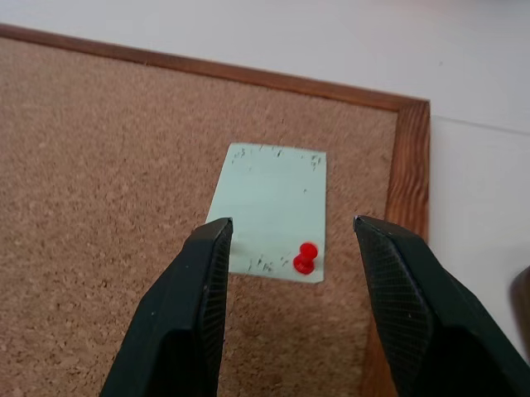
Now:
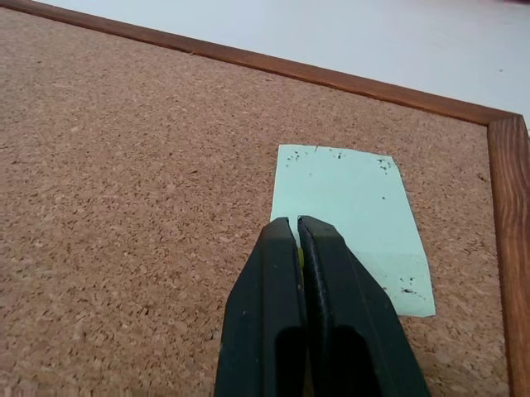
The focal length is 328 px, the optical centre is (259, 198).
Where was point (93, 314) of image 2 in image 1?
[64, 290]
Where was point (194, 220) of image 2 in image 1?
[143, 213]
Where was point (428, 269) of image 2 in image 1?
[325, 238]
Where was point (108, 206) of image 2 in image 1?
[73, 207]
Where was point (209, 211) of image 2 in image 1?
[156, 204]
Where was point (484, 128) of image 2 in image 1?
[395, 114]
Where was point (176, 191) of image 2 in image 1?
[129, 190]
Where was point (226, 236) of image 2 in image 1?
[168, 224]
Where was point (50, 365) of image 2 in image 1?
[33, 328]
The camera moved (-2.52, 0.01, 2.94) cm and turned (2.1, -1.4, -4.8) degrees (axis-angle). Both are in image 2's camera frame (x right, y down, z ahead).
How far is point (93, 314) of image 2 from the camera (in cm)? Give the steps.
Match in image 1: (64, 290)
Lens distortion: small
With the camera's turn undone = (64, 290) rotated by (-2.1, 1.4, 4.8) degrees = (65, 285)
Parallax in y = 285 − 314 = -29 px
Pixels from centre = 285 − 198 = 87 px
Depth = (focal length × move down − pixels from centre × move ahead) / parallax = (328 × 0.01 − 87 × 2.94) / (-29) = (3.28 − 255.78) / (-29) = -252.5 / (-29) = 8.7 cm
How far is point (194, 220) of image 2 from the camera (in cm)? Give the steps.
Match in image 1: (143, 213)
Lens distortion: small
With the camera's turn undone = (143, 213) rotated by (-2.1, 1.4, 4.8) degrees = (150, 216)
Parallax in x = 150 − 194 = -44 px
Pixels from centre = 150 − 259 = -109 px
Depth = (focal length × move right − pixels from centre × move ahead) / parallax = (328 × (-2.52) − (-109) × 2.94) / (-44) = (-826.56 − (-320.46)) / (-44) = -506.1 / (-44) = 11.5 cm
